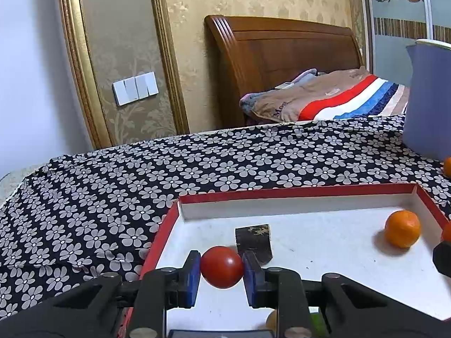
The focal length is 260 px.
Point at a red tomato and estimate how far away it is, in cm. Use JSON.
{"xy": [220, 263], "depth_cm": 13.4}
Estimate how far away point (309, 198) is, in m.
0.30
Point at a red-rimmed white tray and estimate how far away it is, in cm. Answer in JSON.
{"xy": [324, 230], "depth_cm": 28.4}
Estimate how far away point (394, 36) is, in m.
2.34
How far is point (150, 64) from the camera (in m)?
0.91
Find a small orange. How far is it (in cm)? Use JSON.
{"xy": [402, 229], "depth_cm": 22.8}
